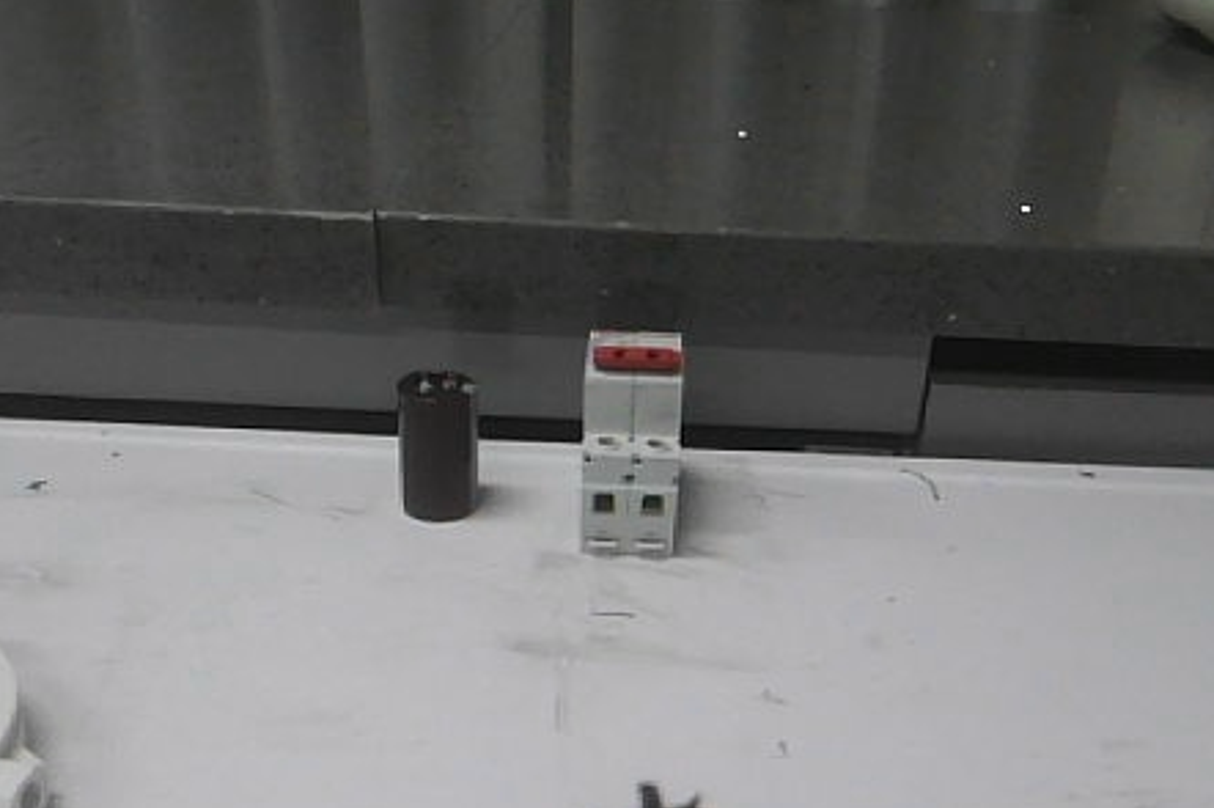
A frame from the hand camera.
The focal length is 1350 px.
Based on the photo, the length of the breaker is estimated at 8.1 cm.
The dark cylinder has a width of 2.9 cm.
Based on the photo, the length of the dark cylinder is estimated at 5.7 cm.
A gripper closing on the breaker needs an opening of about 3.6 cm.
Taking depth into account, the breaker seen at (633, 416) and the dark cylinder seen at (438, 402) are 7.2 cm apart.
